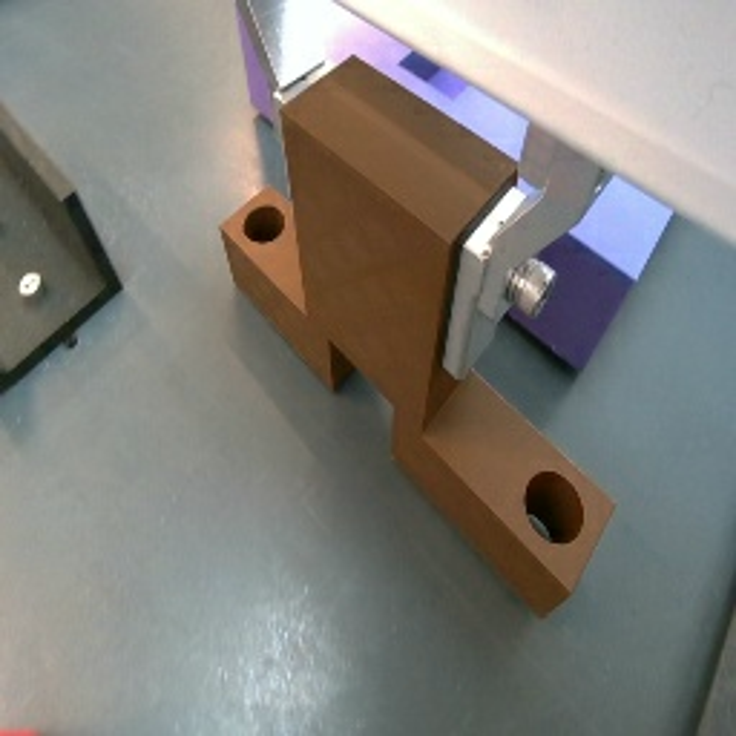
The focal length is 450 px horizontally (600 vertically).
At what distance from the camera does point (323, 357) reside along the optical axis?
189 millimetres

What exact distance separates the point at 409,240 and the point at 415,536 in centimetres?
10.1

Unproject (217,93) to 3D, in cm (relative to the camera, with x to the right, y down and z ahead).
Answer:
(-9.5, -13.8, 29.8)

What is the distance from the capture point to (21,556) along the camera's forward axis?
6.84 inches

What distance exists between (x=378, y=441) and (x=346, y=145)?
0.344ft

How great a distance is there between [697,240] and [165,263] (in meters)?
0.292

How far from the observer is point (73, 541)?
17.6 cm

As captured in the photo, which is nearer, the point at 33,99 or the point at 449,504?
the point at 449,504

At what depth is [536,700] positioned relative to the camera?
6.14 inches

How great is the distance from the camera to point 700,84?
0.058 metres

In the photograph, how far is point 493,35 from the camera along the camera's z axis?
0.241ft

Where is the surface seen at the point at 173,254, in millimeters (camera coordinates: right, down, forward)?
(-99, -45, 239)

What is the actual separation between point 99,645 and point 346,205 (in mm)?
147

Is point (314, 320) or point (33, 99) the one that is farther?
point (33, 99)

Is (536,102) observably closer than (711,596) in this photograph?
Yes

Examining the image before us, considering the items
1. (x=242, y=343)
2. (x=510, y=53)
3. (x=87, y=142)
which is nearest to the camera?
(x=510, y=53)

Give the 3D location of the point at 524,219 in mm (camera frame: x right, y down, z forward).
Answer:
(37, -25, 99)

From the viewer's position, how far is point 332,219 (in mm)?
132

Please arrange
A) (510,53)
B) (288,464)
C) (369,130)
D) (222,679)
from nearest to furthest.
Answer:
1. (510,53)
2. (369,130)
3. (222,679)
4. (288,464)

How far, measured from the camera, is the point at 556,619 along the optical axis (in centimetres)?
16.7

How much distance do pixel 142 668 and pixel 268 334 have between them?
4.53 inches

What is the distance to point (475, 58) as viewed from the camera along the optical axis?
0.077m
